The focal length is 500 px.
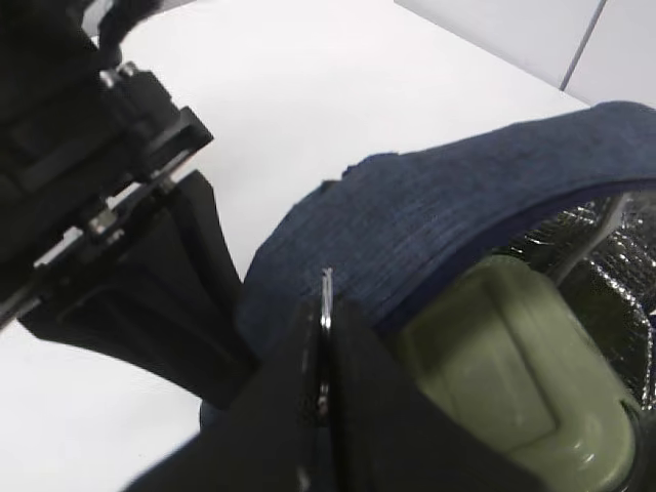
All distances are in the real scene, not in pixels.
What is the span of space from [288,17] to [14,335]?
49.8 cm

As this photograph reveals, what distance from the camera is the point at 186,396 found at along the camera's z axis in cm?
32.9

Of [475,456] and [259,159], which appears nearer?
[475,456]

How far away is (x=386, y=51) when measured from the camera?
0.612 m

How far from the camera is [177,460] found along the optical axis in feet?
0.203

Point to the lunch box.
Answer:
(513, 359)

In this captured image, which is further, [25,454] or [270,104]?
[270,104]

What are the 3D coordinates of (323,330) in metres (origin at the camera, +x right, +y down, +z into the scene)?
(-0.001, 0.021, 0.103)

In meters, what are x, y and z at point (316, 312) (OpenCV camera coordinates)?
(-0.003, 0.018, 0.108)

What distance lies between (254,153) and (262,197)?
0.203 ft

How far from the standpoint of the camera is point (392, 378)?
83mm

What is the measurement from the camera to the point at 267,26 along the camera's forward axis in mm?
651

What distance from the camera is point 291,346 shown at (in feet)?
0.305

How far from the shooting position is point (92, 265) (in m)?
0.145

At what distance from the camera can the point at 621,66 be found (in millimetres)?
513

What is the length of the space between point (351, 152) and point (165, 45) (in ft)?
0.972

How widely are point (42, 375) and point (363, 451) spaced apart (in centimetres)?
34.1
